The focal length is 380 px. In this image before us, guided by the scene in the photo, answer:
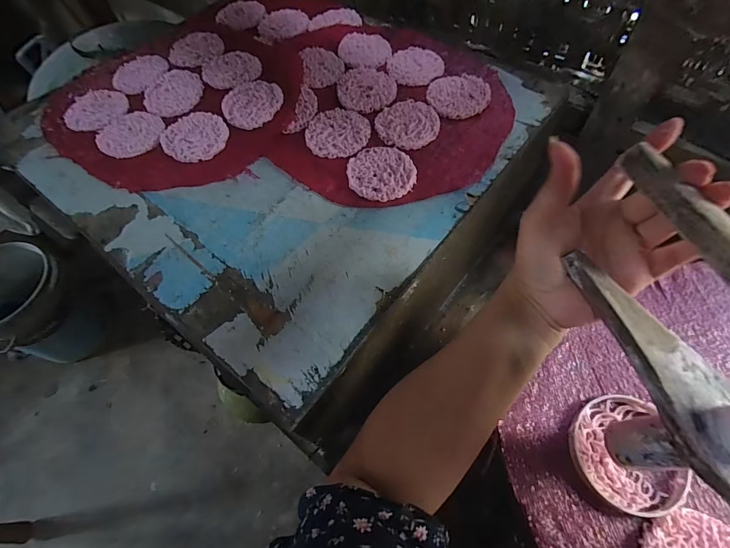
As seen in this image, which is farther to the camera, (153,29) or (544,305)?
(153,29)

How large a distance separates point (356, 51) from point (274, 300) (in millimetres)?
397

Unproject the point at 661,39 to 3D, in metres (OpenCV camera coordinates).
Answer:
(0.347, -0.275, 0.440)

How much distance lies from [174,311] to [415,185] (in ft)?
0.918

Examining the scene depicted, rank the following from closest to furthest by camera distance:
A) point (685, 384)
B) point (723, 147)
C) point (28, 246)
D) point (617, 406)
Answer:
point (685, 384) < point (617, 406) < point (723, 147) < point (28, 246)

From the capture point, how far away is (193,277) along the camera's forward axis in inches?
14.69

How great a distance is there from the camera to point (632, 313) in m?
0.244

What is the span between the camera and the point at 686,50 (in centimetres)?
54.7

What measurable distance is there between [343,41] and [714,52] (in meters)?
0.526

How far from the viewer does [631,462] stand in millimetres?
266

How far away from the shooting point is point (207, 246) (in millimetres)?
395

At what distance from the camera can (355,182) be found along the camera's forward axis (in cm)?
42.3

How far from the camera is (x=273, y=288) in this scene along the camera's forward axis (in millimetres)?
366

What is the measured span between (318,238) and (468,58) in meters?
0.364

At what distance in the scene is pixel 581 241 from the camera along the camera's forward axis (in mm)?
266

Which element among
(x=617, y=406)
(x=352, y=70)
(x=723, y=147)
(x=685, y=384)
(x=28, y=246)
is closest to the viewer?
(x=685, y=384)

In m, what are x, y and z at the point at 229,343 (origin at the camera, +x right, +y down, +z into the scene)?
(-0.122, 0.062, 0.338)

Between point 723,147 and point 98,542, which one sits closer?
point 723,147

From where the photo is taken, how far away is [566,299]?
25.9 centimetres

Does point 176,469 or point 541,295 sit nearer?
point 541,295

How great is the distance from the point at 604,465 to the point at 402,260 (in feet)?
0.790

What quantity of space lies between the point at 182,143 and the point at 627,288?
48.4 cm

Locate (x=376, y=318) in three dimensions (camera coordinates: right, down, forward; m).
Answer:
(0.011, 0.041, 0.348)
